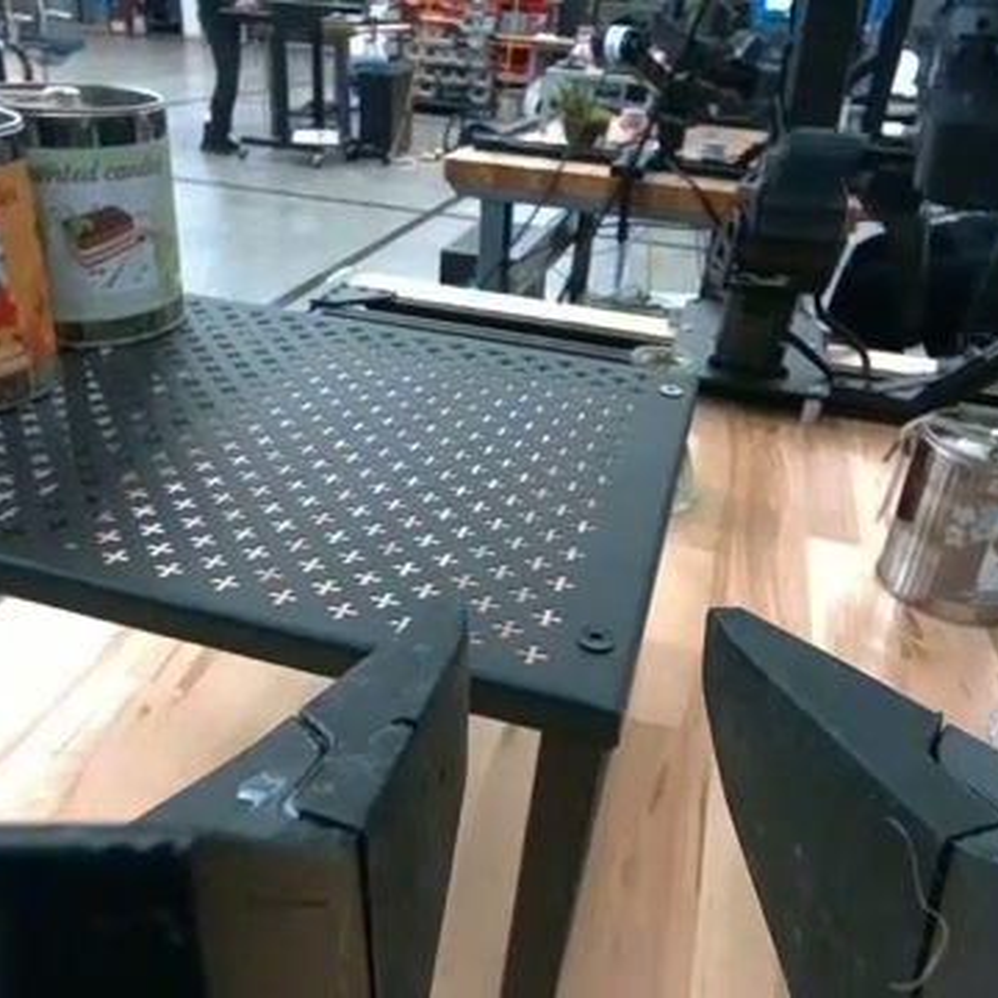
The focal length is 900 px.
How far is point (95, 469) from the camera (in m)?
0.28
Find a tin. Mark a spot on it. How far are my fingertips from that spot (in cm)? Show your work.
Where the fingertips would meet: at (591, 666), depth ≈ 11.0 cm
Tin: at (98, 126), depth ≈ 33.6 cm
Forward = object depth - fingertip depth = 33.6 - 11.0 = 22.6 cm
Right of the fingertips ≈ -16.5 cm
Down from the fingertips ≈ -16.4 cm
Straight-line distance = √(forward² + right² + down²) = √(22.6² + (-16.5)² + (-16.4)²) = 32.4 cm
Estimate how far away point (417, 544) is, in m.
0.25
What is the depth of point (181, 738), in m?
0.37
